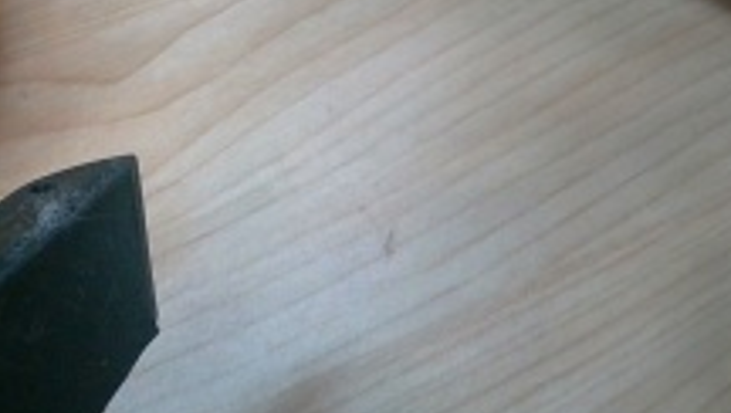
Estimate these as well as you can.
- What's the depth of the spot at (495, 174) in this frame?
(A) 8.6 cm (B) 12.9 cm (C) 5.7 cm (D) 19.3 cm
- (B) 12.9 cm
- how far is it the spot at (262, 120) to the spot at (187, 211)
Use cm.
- 2.2 cm
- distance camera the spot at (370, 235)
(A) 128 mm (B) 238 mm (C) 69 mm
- (A) 128 mm
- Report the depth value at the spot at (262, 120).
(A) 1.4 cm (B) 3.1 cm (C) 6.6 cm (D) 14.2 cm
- (D) 14.2 cm
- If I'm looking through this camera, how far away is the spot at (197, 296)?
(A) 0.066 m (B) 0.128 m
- (B) 0.128 m
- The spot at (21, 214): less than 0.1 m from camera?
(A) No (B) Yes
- (B) Yes
